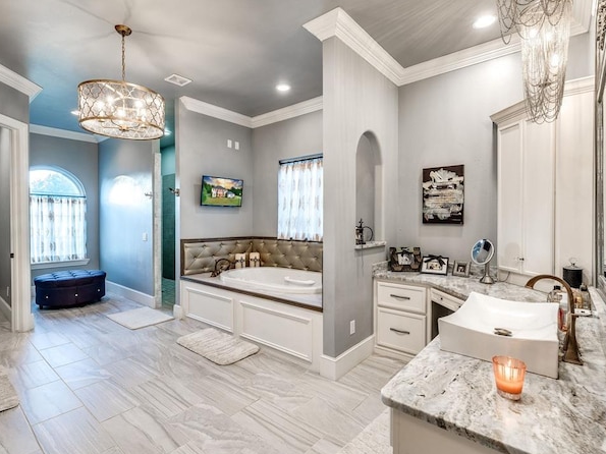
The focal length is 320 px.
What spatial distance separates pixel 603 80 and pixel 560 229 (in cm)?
116

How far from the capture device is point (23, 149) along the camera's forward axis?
12.0 feet

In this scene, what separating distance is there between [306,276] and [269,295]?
1124 mm

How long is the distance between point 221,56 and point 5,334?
407 cm

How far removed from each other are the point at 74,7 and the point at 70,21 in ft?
0.72

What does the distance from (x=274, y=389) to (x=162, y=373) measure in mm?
1054

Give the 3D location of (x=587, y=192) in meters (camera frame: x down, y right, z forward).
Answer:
(-0.23, 1.90, 2.17)

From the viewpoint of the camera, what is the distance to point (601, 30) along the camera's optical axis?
143 cm

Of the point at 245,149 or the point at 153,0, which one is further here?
the point at 245,149

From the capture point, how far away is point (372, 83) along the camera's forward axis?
10.2 feet

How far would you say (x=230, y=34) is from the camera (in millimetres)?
2733

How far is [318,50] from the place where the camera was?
3.02 m

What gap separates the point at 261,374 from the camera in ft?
9.20

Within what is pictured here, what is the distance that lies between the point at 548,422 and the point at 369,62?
9.93 ft

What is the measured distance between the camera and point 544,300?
2.09m

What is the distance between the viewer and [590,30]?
8.20 ft

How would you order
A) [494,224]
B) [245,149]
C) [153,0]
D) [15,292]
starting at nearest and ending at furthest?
[153,0]
[494,224]
[15,292]
[245,149]

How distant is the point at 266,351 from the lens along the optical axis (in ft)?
10.7

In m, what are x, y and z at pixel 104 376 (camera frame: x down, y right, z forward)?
(1.31, -1.75, 2.73)

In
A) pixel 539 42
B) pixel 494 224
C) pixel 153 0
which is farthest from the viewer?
pixel 494 224

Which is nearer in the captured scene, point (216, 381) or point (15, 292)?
point (216, 381)

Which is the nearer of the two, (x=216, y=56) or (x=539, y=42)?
(x=539, y=42)

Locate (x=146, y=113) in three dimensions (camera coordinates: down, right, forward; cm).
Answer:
(-95, -131, 260)
